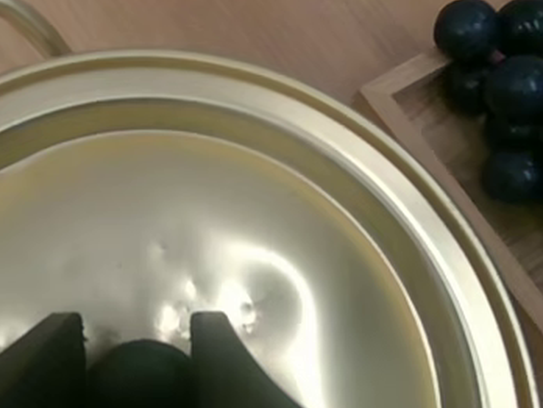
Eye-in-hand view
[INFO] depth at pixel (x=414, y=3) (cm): 25.6
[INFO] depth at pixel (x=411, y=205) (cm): 15.1
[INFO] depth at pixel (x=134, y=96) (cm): 14.8
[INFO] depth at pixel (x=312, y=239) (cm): 14.6
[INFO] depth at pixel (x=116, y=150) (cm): 14.8
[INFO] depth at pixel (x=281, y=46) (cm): 24.5
